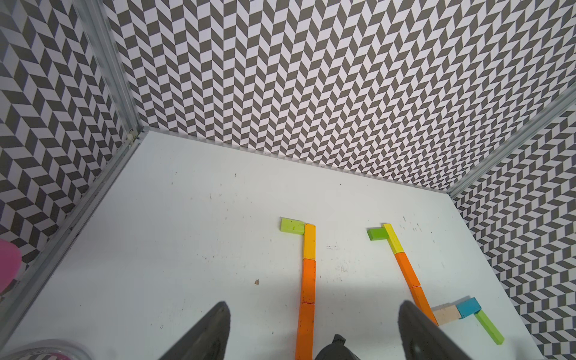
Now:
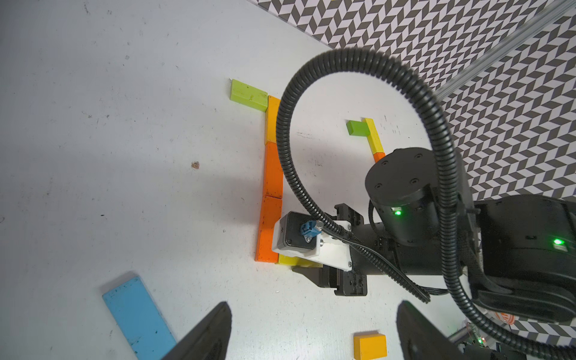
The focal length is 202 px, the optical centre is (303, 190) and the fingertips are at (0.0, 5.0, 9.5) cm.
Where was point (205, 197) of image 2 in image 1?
[261, 305]
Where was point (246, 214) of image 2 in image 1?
[288, 318]
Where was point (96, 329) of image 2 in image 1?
out of view
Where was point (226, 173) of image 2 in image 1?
[276, 286]
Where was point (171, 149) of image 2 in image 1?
[244, 272]
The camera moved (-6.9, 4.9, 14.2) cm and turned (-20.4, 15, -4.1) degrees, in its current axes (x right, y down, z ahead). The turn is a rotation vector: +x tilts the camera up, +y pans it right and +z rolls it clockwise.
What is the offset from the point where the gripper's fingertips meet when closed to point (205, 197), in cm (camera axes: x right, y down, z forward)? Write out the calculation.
Match in image 1: (261, 305)
Lens distortion: small, but non-square pixels can throw off triangulation
Depth ≈ 27.0 cm
Right of the camera ≈ -13.2 cm
Down from the camera ≈ 0.8 cm
Offset = (right, down, depth) − fingertips = (-13.2, 0.8, 27.0) − (0.0, 5.0, 9.5) = (-13.2, -4.2, 17.5) cm
If I closed now, would that point be between the fingertips? no
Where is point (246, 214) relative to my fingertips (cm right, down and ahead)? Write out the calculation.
Match in image 1: (288, 318)
Lens distortion: small, but non-square pixels can throw off triangulation
Depth ≈ 29.3 cm
Right of the camera ≈ -8.3 cm
Down from the camera ≈ 3.2 cm
Offset = (right, down, depth) − fingertips = (-8.3, 3.2, 29.3) − (0.0, 5.0, 9.5) = (-8.3, -1.8, 19.8) cm
If I closed now, would that point be between the fingertips? no
